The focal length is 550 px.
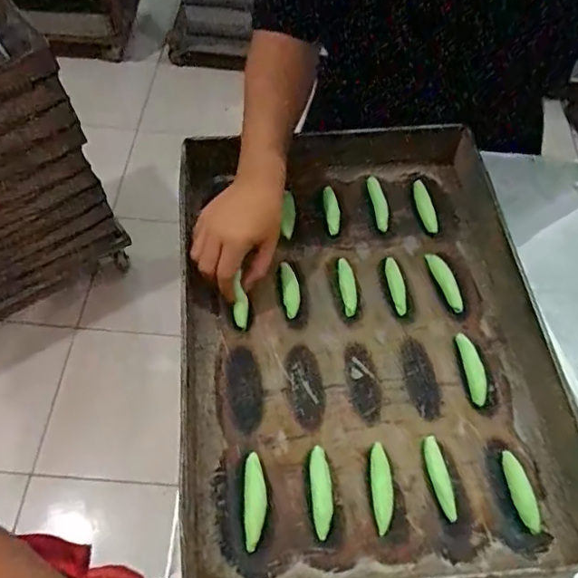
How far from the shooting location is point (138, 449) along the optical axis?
54.53 inches

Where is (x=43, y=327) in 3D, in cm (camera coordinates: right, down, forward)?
(-63.5, 10.0, 143.4)

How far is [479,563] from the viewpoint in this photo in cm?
48.6

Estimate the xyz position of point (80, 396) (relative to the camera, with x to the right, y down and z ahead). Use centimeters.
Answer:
(-53.9, 27.7, 142.9)

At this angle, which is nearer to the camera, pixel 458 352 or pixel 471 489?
pixel 471 489

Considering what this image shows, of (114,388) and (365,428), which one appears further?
(114,388)

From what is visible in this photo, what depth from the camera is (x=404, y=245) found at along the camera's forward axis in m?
0.672

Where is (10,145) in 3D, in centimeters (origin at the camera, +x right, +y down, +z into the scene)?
(-51.3, -26.4, 102.0)

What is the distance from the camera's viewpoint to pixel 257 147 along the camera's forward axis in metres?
0.610

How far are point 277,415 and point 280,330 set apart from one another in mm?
95

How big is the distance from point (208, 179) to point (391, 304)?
0.274 metres

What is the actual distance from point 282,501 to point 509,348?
301 mm

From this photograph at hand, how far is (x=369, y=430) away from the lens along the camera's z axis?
55.2 cm

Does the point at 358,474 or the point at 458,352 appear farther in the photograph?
the point at 458,352

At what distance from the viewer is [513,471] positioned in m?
0.531

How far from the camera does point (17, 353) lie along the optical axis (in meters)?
1.406

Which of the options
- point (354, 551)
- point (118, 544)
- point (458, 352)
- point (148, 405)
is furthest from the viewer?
point (148, 405)

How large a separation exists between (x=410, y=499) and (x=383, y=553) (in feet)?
0.182

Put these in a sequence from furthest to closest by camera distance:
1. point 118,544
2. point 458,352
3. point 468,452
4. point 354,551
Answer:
point 118,544, point 458,352, point 468,452, point 354,551

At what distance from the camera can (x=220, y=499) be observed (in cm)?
50.6

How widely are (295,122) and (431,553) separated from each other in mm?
476

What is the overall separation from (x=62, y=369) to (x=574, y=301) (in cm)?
123.1

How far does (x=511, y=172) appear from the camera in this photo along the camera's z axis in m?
0.735
